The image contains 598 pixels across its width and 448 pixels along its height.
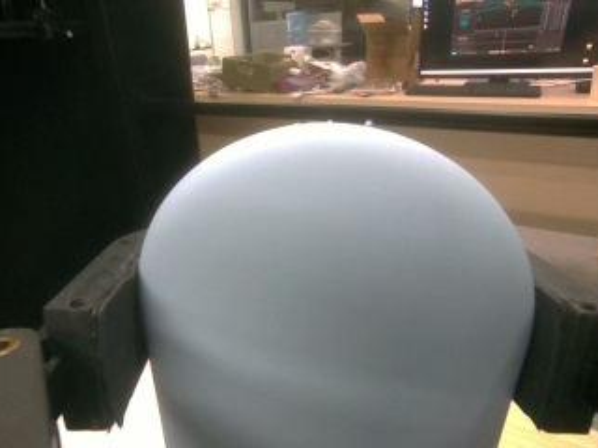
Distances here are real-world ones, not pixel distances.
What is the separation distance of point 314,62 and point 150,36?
80.2cm

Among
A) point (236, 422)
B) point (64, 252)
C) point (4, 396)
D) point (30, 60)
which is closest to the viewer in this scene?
point (4, 396)

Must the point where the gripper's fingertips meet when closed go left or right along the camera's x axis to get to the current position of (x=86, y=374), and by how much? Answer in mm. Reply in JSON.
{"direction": "left", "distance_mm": 38}

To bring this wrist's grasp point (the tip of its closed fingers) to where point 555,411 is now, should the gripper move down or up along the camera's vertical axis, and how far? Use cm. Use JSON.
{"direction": "down", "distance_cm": 2.5}

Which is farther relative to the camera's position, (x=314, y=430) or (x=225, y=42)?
(x=225, y=42)

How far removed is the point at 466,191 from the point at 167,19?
137.7cm

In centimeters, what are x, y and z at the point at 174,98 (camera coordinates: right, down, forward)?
(-40.4, -41.0, 129.5)

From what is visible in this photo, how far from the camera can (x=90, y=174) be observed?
133.2 centimetres

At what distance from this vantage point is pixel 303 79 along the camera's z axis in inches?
66.79

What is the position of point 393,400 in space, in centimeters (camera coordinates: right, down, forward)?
(1.6, 3.0, 6.9)

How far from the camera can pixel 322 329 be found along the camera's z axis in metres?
0.07

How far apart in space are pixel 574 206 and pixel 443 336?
1587mm

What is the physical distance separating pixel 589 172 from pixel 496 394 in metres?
1.54

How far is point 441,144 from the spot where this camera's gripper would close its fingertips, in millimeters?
1528

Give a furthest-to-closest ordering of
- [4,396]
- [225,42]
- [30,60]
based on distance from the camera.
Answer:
[225,42]
[30,60]
[4,396]

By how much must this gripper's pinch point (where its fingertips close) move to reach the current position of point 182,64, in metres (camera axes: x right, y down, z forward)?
(-0.376, -0.520, 1.161)

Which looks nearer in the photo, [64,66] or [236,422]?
[236,422]

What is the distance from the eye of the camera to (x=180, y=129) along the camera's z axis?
1.32 metres

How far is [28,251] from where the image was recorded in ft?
3.87

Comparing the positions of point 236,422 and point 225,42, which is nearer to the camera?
point 236,422

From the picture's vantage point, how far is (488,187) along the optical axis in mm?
1503

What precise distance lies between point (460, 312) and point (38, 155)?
140.1 cm

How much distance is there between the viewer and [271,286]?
69mm

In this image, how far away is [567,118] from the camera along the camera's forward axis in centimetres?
86.5

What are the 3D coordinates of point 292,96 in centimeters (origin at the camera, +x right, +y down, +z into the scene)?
(-2.7, -49.8, 158.0)

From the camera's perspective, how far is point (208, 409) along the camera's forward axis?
7.3 cm

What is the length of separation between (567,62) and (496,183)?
1.677ft
